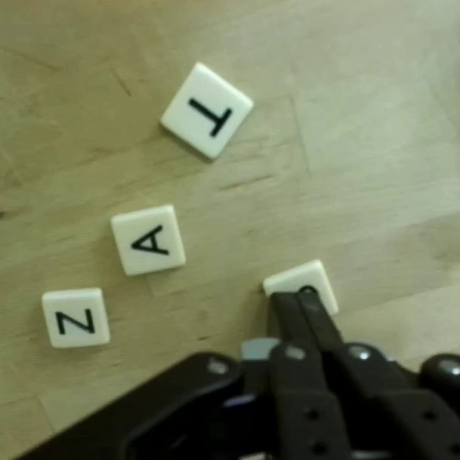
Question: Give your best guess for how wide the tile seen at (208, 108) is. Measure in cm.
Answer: 1.8 centimetres

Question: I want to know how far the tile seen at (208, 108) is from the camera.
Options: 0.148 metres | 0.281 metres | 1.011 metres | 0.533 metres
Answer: 0.148 metres

